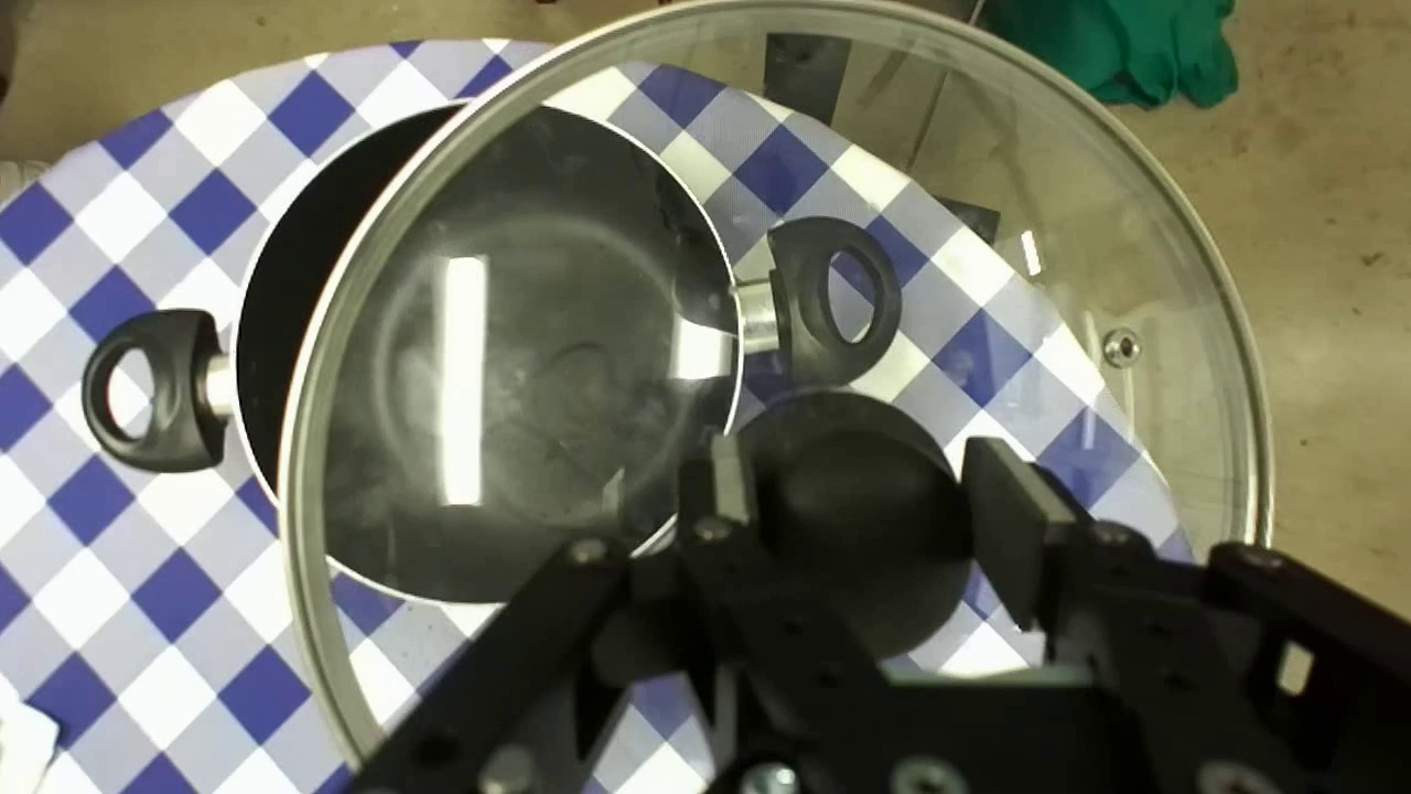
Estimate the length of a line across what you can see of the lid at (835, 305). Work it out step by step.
Actual size: about 23.3 cm
Edge pixels: (283, 440), (1196, 218)
Apparent size = sqrt((1196 - 283)^2 + (440 - 218)^2) = 940 px
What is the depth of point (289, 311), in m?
0.407
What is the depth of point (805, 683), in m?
0.089
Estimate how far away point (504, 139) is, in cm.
22.0
